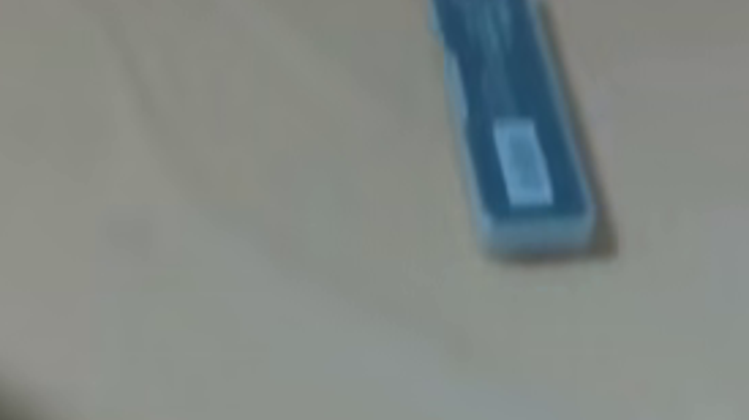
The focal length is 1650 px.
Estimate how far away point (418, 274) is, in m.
0.492
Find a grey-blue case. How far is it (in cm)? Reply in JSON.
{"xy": [513, 118], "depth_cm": 51.4}
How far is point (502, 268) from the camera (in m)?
0.495
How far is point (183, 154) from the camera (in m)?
0.517
